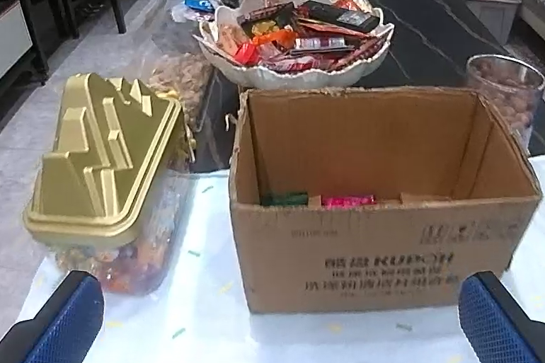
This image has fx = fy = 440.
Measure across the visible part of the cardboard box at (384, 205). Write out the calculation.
Physical size ≈ 20.0 cm
Opposite edges: (382, 89), (387, 308)
Size in the image = √((387 − 382)² + (308 − 89)²) = 219 px
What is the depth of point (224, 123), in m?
0.628
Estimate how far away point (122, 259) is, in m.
0.371
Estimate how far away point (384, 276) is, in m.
0.334
